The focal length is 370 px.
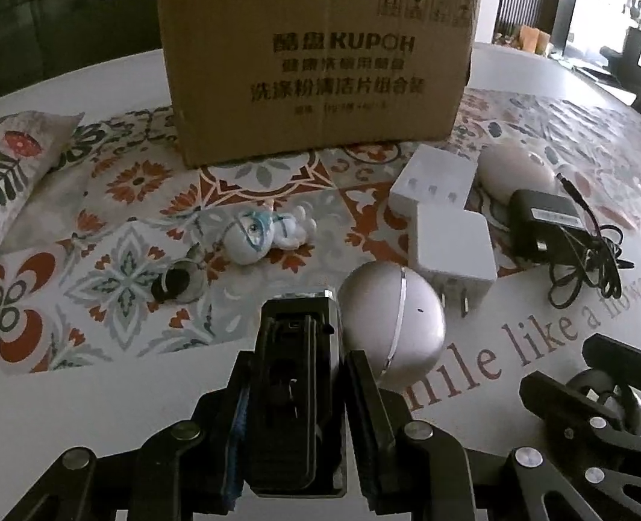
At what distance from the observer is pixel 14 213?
7.89 inches

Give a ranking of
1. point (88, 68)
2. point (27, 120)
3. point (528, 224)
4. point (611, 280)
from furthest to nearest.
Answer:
point (88, 68), point (27, 120), point (528, 224), point (611, 280)

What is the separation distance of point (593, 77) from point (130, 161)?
3.55 m

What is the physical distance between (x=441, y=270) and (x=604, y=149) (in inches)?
16.12

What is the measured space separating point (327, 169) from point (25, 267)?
0.23 metres

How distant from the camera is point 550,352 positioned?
6.72 inches

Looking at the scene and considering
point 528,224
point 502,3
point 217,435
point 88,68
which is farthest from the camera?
point 502,3

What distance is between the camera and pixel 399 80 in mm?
251

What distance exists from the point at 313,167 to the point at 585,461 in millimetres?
244

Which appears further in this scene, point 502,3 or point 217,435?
point 502,3

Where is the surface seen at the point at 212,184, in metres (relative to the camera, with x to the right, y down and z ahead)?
(-0.076, -0.054, 0.249)

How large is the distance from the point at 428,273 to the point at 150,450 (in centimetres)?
14.6

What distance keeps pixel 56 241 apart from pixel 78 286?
5.3 cm

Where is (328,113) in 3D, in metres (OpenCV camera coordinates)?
(0.006, -0.107, 0.255)

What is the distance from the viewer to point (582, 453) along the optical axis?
92 mm

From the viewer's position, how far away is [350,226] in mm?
225

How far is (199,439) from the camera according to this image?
0.229ft

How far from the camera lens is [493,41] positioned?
2.29 m

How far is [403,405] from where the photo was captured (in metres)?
0.09

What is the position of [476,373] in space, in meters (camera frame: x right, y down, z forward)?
(0.076, 0.054, 0.162)

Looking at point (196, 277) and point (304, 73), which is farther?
point (304, 73)

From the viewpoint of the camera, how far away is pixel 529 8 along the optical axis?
2083 mm

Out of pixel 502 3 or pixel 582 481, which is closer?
pixel 582 481
